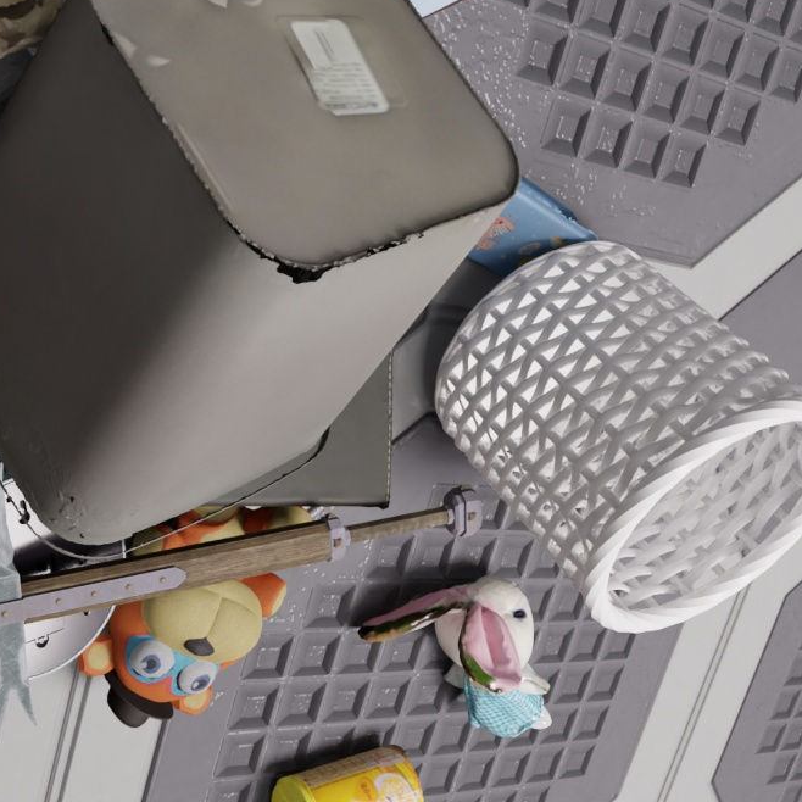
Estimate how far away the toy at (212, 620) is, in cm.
71.5
